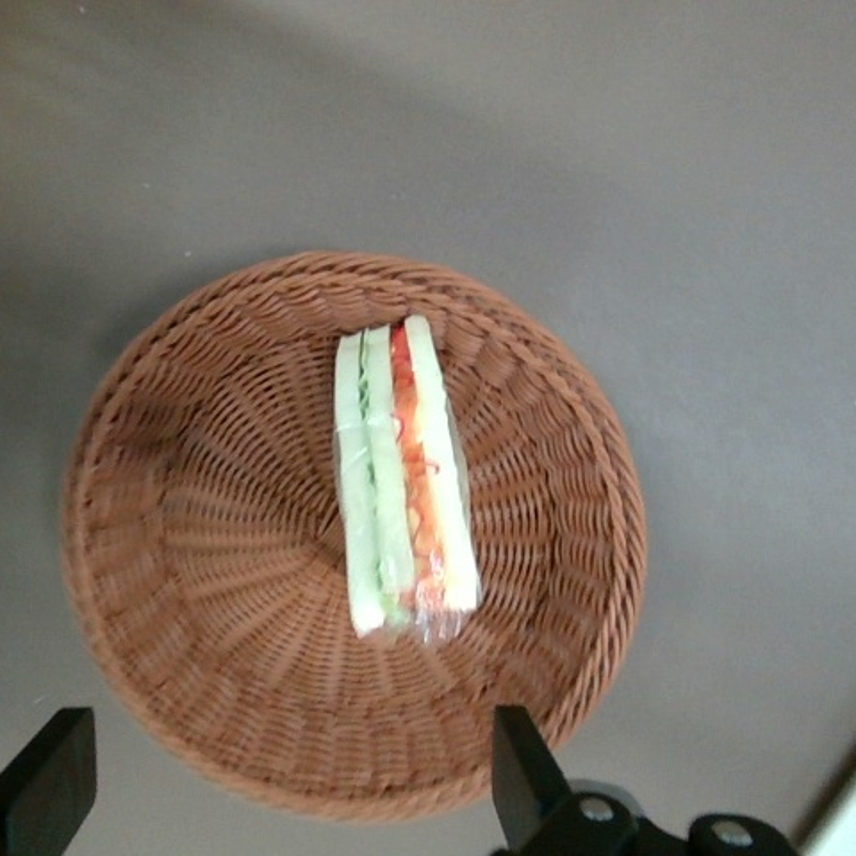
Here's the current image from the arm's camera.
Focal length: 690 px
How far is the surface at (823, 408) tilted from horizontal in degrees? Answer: 0
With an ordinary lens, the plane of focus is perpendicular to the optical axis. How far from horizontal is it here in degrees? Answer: 8
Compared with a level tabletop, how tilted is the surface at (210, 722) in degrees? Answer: 54
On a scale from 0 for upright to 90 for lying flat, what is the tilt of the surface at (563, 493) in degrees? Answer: 27
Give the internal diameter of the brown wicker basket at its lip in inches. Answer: 11
